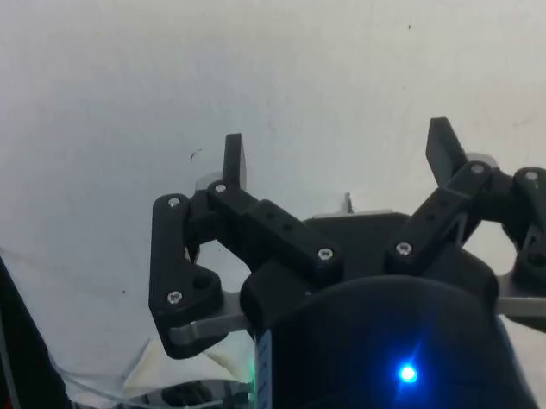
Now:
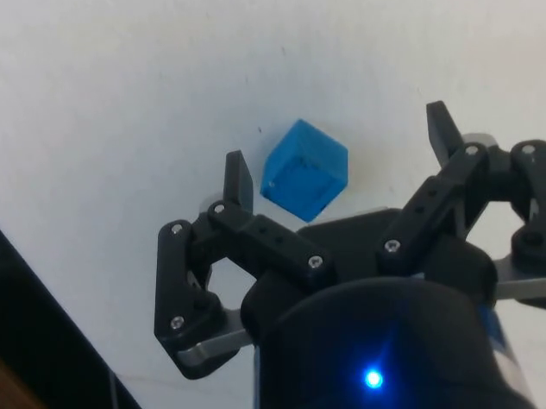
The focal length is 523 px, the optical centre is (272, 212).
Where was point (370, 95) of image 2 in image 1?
out of view
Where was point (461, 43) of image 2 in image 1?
out of view
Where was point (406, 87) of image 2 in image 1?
out of view
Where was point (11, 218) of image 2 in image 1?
out of view
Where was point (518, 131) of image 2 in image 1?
out of view
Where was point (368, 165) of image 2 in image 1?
out of view
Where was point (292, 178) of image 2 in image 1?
out of view
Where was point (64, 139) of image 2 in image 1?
out of view
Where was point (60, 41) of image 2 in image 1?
out of view
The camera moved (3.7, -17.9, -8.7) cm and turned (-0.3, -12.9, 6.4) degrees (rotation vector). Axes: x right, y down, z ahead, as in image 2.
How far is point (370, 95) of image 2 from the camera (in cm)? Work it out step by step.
Match in image 1: out of view, so can't triangulate
Depth by eye: about 40.0 cm
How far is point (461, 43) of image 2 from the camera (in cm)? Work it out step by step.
Match in image 1: out of view, so can't triangulate
Depth by eye: about 36.9 cm
